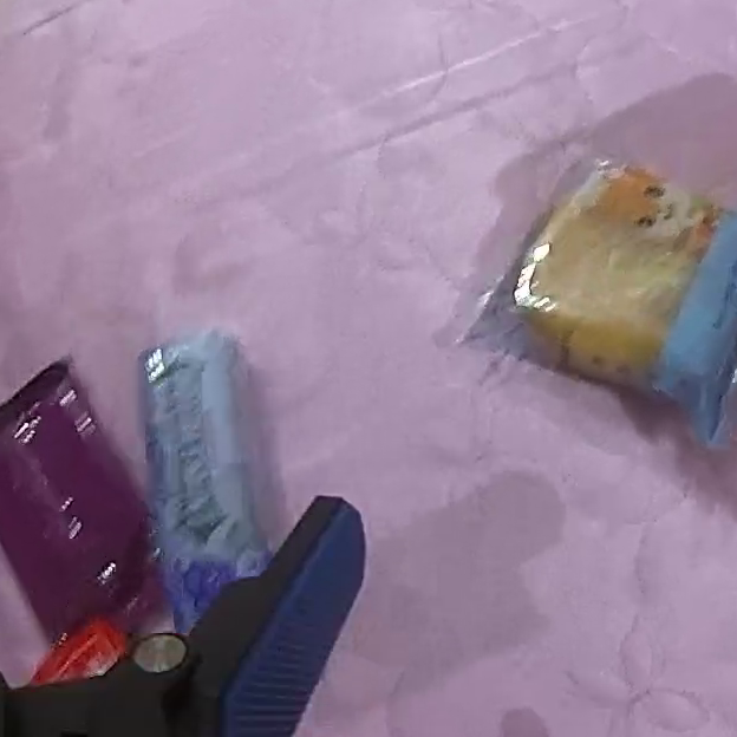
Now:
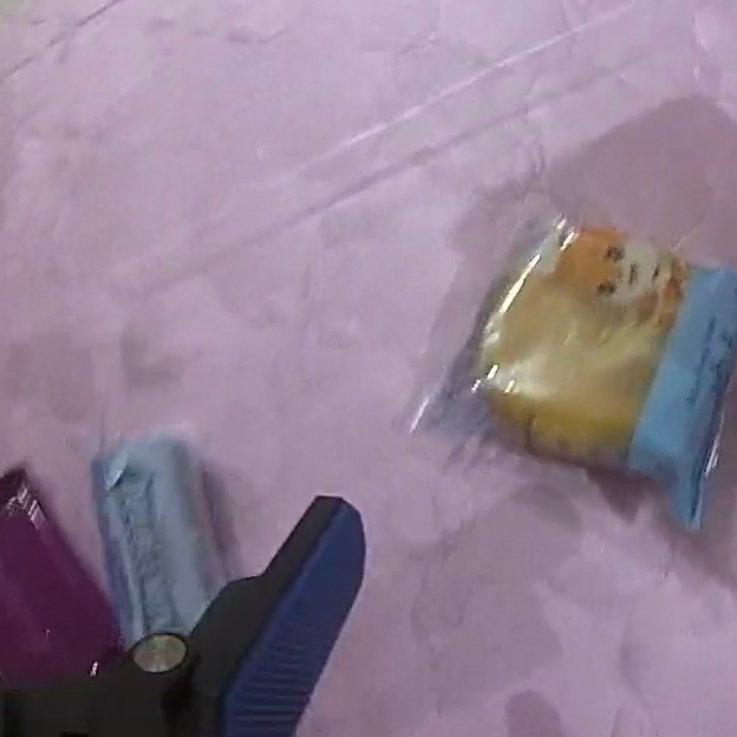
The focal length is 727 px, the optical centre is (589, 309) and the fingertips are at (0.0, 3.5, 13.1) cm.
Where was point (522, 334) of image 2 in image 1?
[563, 261]
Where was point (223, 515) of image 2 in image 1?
[267, 410]
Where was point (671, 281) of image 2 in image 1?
[704, 220]
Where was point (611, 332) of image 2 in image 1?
[646, 261]
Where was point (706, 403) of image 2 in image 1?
[730, 329]
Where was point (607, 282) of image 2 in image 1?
[646, 216]
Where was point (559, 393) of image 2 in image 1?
[595, 314]
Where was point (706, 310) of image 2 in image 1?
[734, 247]
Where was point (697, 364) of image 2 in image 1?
[723, 294]
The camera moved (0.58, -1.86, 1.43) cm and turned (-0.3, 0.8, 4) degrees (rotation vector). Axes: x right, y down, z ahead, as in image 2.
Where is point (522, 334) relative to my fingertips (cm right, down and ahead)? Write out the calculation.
Same point in image 1: (563, 261)
Lens distortion: small
Without the rotation = (563, 261) rotated by (0.3, -0.8, -4) degrees = (549, 259)
Parallax in y = 259 - 334 = -75 px
Pixels from centre = 259 - 309 = -50 px
Depth = (focal length · move down - pixels from centre · move ahead) / parallax = (727 · (-1.86) - (-50) · 1.43) / (-75) = (-1352.22 - (-71.5)) / (-75) = -1280.72 / (-75) = 17.1 cm
Right of the camera = (x - centre x) · depth / focal length = (522 - 589) · 17.1 / 727 = -1.6 cm
Down from the camera = (y - centre y) · depth / focal length = (334 - 309) · 17.1 / 727 = 0.6 cm
Offset = (right, down, depth) - fingertips = (-1.6, 0.6, 17.1) - (0.0, 3.5, 13.1) = (-1.6, -2.9, 4.0) cm
Would closing now pinch that exact spot? no
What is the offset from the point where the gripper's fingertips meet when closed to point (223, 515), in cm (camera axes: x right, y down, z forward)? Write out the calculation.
Same point in image 1: (267, 410)
Lens distortion: too large to triangulate
Estimated depth ≈ 16.0 cm
Right of the camera ≈ -9.2 cm
Down from the camera ≈ 5.2 cm
Offset = (right, down, depth) - fingertips = (-9.2, 5.2, 16.0) - (0.0, 3.5, 13.1) = (-9.2, 1.7, 2.9) cm
Would closing now pinch that exact spot? no
